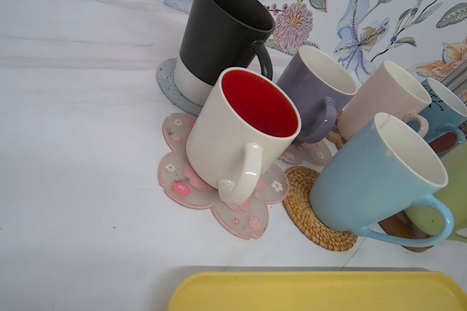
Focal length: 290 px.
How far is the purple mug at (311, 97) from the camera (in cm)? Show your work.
Physical size ≈ 8.5 cm
Edge pixels: (280, 76), (337, 115)
Size in pixels = √((337 − 280)² + (115 − 76)²) = 69 px
Distance from the camera = focal length × physical size / size in pixels = 290 × 8.5 / 69 = 35.7 cm
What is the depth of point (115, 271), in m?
0.209
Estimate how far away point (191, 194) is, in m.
0.276
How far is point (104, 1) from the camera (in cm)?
40.5
